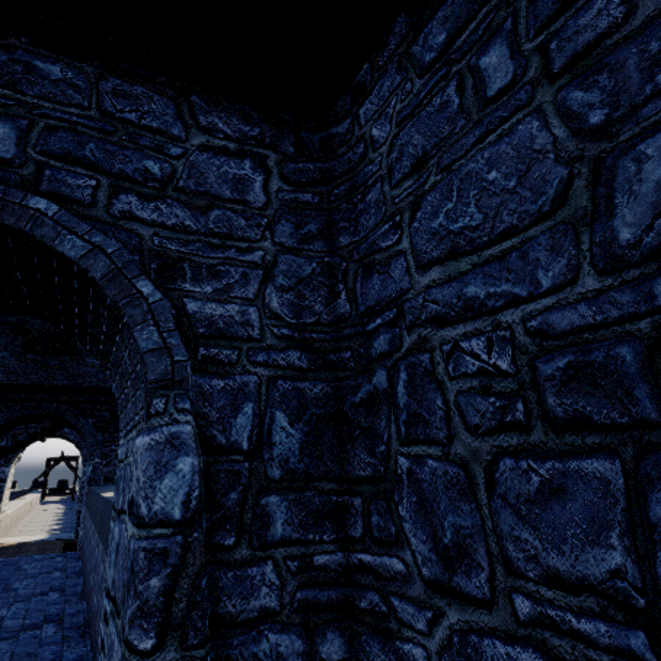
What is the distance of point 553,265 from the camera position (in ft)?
7.75

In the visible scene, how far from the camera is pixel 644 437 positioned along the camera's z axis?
196 centimetres

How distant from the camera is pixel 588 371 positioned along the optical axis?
2172mm

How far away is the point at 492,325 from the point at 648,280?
815 mm

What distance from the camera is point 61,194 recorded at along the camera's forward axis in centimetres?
334

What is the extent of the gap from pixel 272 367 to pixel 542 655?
94.6 inches

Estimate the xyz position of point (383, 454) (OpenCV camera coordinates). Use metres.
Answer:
(0.37, 0.89, 3.47)

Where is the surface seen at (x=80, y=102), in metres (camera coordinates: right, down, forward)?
(-2.05, -1.87, 3.59)

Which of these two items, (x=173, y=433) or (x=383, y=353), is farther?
(x=383, y=353)

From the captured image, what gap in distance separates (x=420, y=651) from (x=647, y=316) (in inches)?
92.7

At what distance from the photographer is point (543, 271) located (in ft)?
7.90

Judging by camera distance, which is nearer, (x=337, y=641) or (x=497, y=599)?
(x=497, y=599)

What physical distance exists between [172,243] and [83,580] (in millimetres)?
8475

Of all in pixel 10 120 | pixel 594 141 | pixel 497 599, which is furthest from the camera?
pixel 10 120

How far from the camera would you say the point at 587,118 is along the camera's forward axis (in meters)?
2.26

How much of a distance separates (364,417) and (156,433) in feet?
5.08

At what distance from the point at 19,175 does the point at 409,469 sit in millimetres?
3479

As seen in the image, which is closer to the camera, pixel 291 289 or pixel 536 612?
pixel 536 612

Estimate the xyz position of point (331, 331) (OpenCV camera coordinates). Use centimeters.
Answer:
(-1, 0, 404)

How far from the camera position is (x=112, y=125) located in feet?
12.0

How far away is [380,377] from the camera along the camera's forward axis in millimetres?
3588

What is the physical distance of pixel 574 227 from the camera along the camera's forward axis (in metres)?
2.28

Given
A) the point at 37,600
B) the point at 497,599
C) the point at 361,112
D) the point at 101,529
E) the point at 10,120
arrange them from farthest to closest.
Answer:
the point at 37,600 > the point at 101,529 > the point at 361,112 > the point at 10,120 > the point at 497,599
